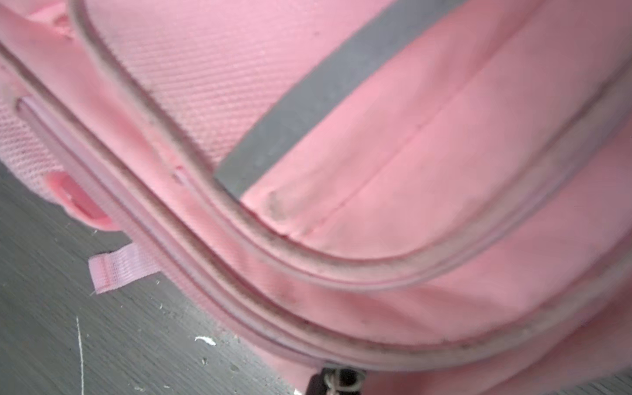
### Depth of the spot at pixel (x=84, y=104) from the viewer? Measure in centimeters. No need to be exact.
Roughly 10 centimeters.

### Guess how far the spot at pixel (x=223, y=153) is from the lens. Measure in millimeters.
Roughly 78 millimeters.

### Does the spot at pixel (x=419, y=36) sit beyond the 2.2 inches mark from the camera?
Yes.

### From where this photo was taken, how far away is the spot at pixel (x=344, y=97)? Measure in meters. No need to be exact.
Roughly 0.07 meters.

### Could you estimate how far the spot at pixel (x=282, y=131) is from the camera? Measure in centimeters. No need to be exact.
Roughly 7 centimeters.

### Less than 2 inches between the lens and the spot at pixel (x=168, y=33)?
No.

